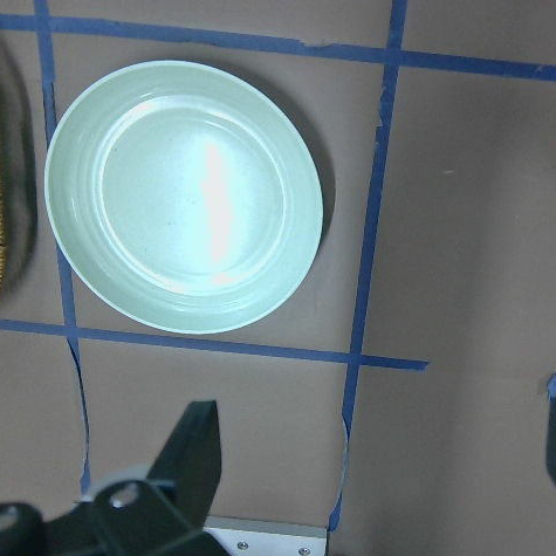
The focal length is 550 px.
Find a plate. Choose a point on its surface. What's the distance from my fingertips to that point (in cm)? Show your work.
Where the fingertips would meet: at (382, 412), depth ~ 15.9 cm
Plate: at (184, 201), depth ~ 40.2 cm
Forward = object depth - fingertip depth = 40.2 - 15.9 = 24.3 cm
Right of the fingertips ~ -12.8 cm
Down from the fingertips ~ -9.5 cm
Total distance = sqrt(forward**2 + right**2 + down**2) = sqrt(24.3**2 + (-12.8)**2 + (-9.5)**2) = 29.1 cm
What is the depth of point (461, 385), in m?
0.464
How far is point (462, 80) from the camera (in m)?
0.371
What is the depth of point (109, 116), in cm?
37.3
